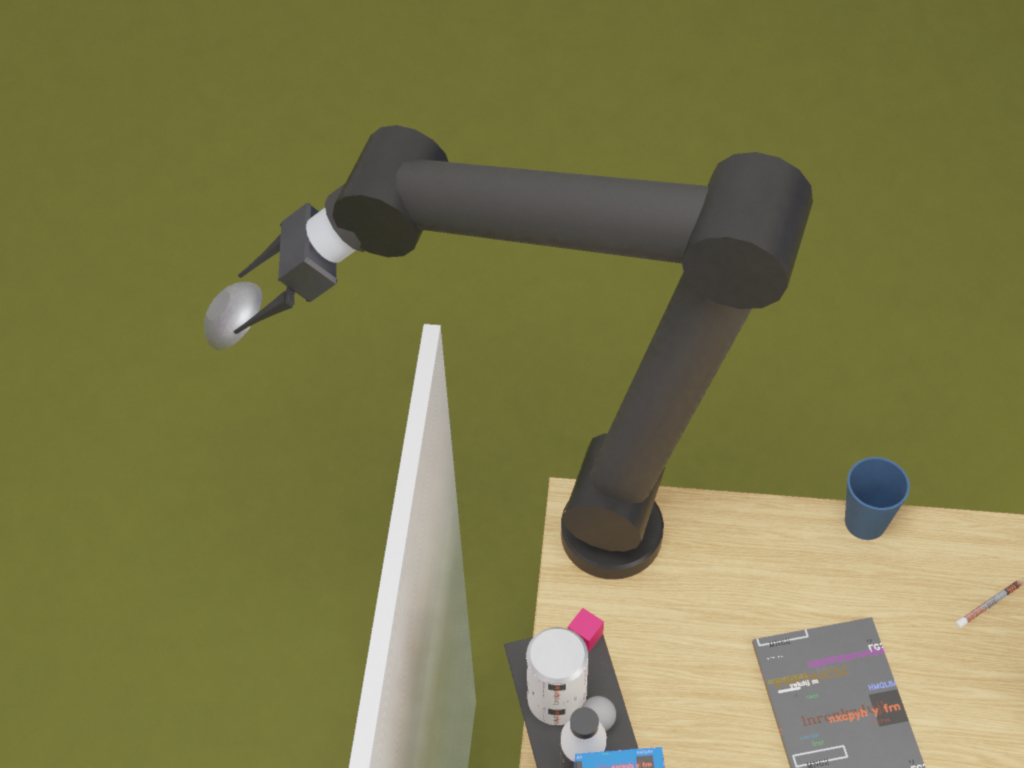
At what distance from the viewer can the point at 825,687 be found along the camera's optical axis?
194.9cm

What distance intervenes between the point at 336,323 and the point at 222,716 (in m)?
0.892

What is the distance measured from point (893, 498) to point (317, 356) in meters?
1.530

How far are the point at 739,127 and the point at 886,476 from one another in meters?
1.726

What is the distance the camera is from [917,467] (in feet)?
10.143

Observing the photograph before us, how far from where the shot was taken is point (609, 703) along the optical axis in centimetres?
174.5

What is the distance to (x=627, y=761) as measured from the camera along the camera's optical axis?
1564 mm

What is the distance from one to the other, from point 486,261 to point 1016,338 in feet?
3.694

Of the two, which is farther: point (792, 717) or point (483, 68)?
point (483, 68)

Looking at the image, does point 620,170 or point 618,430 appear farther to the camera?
point 620,170

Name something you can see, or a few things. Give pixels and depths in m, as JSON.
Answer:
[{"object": "cup", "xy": [874, 491], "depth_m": 2.080}, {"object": "can", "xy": [556, 674], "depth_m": 1.671}]

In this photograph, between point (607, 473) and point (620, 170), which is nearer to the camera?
point (607, 473)

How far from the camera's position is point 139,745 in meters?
2.794

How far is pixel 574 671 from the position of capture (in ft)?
5.487

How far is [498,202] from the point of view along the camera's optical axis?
5.452 feet

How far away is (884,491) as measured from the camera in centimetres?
206.9

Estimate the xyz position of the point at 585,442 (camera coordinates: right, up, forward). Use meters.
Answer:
(0.147, -0.117, 3.140)

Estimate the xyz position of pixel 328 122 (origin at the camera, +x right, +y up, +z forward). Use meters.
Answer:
(-0.427, 0.608, 3.655)
